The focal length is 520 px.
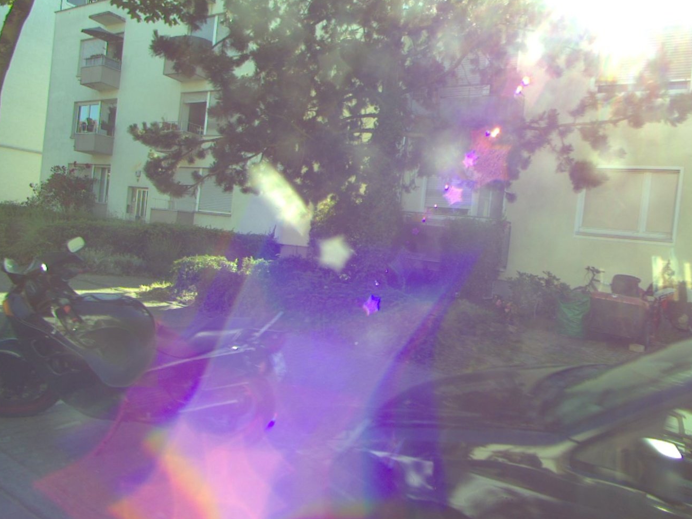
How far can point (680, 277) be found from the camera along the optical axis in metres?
10.8

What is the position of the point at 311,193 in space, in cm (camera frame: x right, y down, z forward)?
(-66, -125, 1042)

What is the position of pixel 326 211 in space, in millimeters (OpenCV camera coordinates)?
(-470, -1190, 13509)

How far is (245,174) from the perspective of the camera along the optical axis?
1066 cm

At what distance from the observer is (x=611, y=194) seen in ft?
38.9

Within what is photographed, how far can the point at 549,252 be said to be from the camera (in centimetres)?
1251

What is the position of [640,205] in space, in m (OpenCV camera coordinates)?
(6.78, -1.18, 11.47)

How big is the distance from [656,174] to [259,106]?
30.6 feet

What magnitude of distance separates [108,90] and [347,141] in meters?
19.5

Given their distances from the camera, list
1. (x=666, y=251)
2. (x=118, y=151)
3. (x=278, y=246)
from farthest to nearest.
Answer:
(x=118, y=151)
(x=278, y=246)
(x=666, y=251)

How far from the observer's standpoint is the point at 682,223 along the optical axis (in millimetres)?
10799

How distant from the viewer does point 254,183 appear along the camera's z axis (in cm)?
1057

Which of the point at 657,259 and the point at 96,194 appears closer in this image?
the point at 657,259

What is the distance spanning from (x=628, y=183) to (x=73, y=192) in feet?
69.0

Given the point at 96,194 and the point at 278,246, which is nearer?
the point at 278,246

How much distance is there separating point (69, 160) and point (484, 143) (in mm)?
23957

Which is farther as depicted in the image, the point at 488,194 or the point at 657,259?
the point at 488,194

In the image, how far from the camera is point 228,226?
63.6ft

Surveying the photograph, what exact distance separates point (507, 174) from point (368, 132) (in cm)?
338

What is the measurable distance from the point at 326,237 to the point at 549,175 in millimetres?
5698

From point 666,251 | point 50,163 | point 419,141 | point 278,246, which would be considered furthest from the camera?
point 50,163

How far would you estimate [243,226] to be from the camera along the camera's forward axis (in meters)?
19.0

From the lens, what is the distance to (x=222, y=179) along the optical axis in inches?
373
